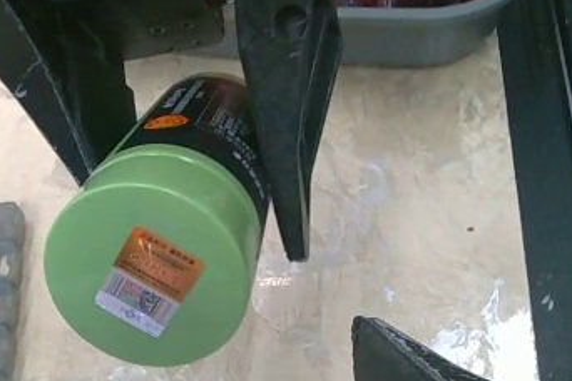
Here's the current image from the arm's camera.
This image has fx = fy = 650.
(1) Could you tell me the width of the green cap? Reply in plain English.
Solution: To fit around the green cap, the fingers should spread 0.047 m.
